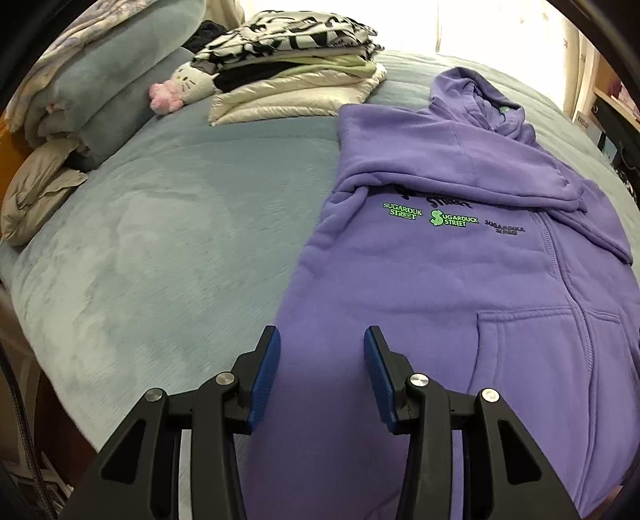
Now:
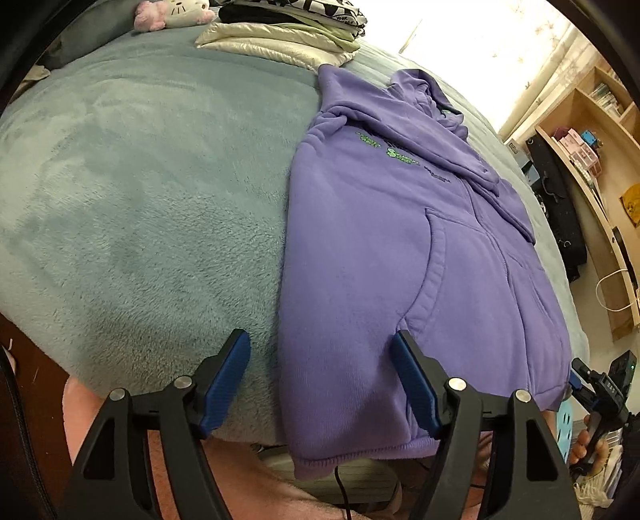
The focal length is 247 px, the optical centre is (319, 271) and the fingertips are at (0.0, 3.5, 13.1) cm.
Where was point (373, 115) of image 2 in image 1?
[403, 170]
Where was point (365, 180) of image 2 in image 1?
[384, 301]
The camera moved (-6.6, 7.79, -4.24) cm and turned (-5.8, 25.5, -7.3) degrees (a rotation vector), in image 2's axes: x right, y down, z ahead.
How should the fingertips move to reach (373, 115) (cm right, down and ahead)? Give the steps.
Same point in image 1: (403, 170)
Lens distortion: large, but it mostly cancels out here
Corrected for the turn = (403, 170) rotated by (5.8, -25.5, 7.3) degrees = (305, 151)
Disparity in x = 305 - 373 = -68 px
Pixels from centre = 305 - 319 = -14 px
Depth = (focal length * move right - pixels from centre * move ahead) / disparity = (247 * (-6.6) - (-14) * (-4.24)) / (-68) = (-1630.2 - 59.36) / (-68) = -1689.56 / (-68) = 24.8 cm
Right of the camera ≈ 6.6 cm
Down from the camera ≈ -18.7 cm
From the fingertips = (right, down, depth) - fingertips = (6.6, -18.7, 24.8) - (0.0, 3.5, 13.1) = (6.6, -22.2, 11.7) cm
Between the fingers? no
